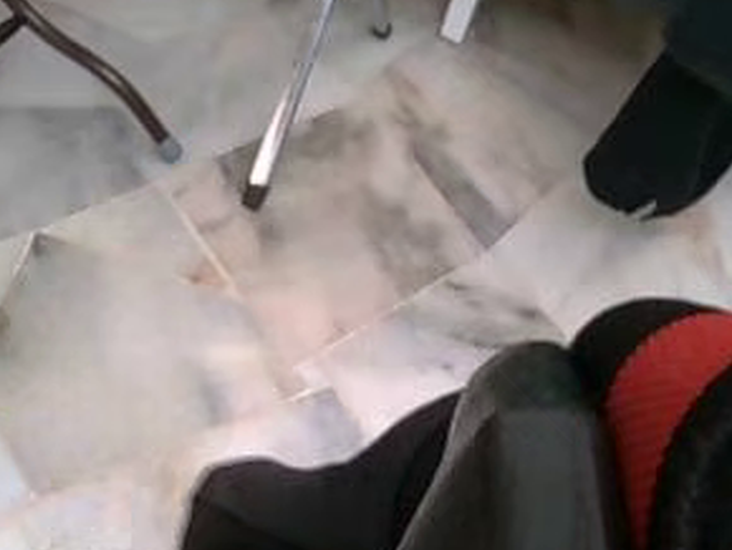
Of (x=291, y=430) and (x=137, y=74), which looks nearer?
(x=291, y=430)

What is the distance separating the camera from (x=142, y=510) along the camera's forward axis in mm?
965

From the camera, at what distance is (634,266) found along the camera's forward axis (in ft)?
4.470

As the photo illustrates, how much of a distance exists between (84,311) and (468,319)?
440mm

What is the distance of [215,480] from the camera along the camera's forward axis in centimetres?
17.2

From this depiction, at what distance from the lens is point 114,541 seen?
939mm

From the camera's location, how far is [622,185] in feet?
3.999

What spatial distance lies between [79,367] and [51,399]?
1.92 inches

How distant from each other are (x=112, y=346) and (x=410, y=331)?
0.336 m

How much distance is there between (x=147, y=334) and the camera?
3.620 feet

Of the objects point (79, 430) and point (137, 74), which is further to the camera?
point (137, 74)

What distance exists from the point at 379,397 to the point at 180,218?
0.326m

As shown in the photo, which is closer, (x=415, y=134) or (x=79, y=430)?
(x=79, y=430)

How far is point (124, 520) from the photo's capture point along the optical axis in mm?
953

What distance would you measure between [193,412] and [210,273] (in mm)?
193

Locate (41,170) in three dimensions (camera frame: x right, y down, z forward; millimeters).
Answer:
(-377, -119, 1229)

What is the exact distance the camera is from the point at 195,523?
17.3 cm

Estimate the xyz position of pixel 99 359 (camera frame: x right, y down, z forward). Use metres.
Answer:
(-0.275, 0.089, 1.068)

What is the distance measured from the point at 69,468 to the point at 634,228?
827mm

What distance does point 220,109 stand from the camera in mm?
1375

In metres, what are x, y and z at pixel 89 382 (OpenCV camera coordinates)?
(-0.281, 0.111, 1.049)
